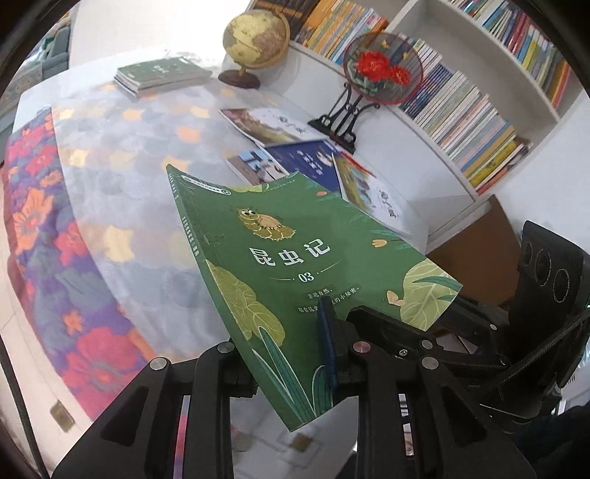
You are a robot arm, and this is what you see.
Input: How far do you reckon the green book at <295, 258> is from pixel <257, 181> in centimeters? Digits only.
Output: 21
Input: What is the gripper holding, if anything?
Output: A green book
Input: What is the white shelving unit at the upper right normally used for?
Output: It is normally used for storing and displaying items such as books.
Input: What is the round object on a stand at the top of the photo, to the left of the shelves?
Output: A globe
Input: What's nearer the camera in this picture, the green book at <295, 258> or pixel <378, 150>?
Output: green book at <295, 258>
